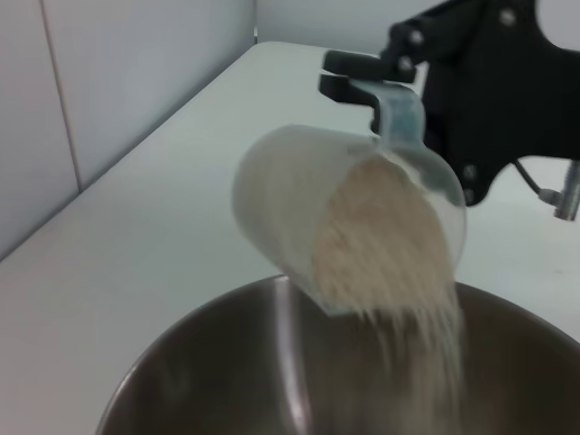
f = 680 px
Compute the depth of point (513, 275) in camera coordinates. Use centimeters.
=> Looking through the camera, point (513, 275) is about 48.1 centimeters away.
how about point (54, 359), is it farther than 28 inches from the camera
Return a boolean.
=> False
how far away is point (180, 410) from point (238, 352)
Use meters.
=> A string stretched from point (238, 352) to point (180, 410) would measure 0.041 meters.
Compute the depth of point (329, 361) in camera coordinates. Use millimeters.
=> From the viewpoint of this photo, point (329, 361) is 360 millimeters away.
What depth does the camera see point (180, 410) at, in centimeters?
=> Point (180, 410) lies at roughly 31.4 centimeters from the camera.
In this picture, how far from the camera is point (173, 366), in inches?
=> Point (173, 366) sits 12.2 inches from the camera.
